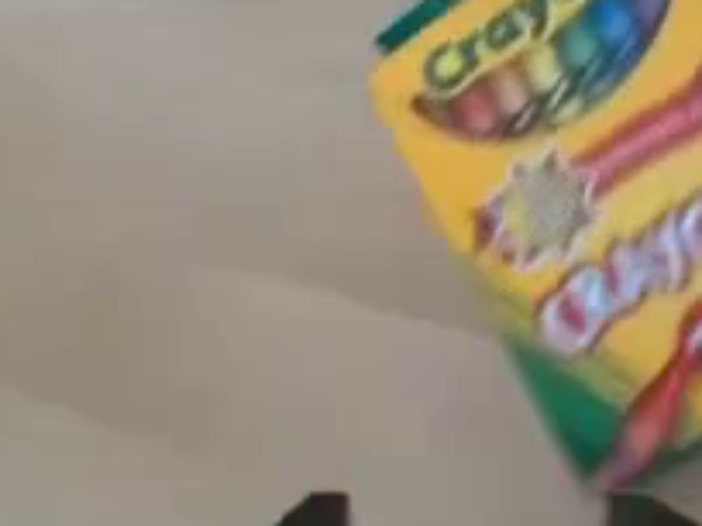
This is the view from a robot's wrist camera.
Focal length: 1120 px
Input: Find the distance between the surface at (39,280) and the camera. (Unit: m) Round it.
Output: 0.31 m.
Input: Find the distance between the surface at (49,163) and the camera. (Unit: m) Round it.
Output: 0.31 m.
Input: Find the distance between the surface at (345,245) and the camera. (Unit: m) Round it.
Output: 0.26 m.
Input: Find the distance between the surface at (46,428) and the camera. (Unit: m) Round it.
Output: 0.30 m.
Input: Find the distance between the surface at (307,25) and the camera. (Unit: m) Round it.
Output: 0.27 m.
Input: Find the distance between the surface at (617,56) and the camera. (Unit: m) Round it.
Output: 0.20 m.
